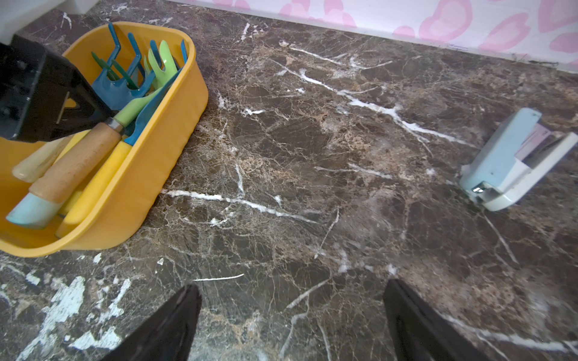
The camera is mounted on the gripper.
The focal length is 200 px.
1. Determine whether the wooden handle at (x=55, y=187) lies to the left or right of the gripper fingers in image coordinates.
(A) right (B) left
B
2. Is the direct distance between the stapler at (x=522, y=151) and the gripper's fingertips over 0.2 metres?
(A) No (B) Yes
B
